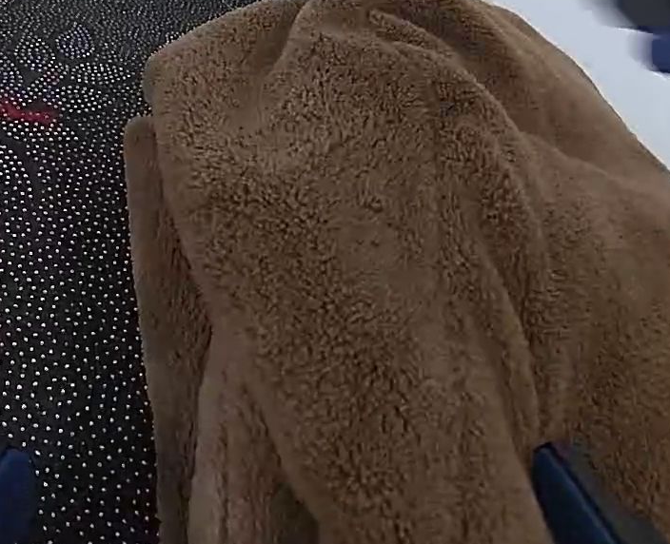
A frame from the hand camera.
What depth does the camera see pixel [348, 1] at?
From the viewpoint of this photo, pixel [348, 1] is 14.0 centimeters away.
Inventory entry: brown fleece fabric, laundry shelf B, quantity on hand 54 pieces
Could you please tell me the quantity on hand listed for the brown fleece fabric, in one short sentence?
The quantity on hand is 54 pieces.
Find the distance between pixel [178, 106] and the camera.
Pixel [178, 106] appears at a camera distance of 12.1 centimeters.
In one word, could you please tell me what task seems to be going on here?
Folding
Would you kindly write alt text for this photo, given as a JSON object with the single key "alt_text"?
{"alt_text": "Fuzzy brown fabric draped in folds over a black surface with pale dots, with dark blue gripper tips at the lower edges"}
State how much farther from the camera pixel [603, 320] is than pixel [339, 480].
How much farther pixel [603, 320] is than pixel [339, 480] from the camera: 3.7 centimeters.
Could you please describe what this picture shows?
A brown, fluffy piece of fabric lies in loose folds on a black surface covered in small pale dots, with dark blue gripper tips visible at the lower edges.
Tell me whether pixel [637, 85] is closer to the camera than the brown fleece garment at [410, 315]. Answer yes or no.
no
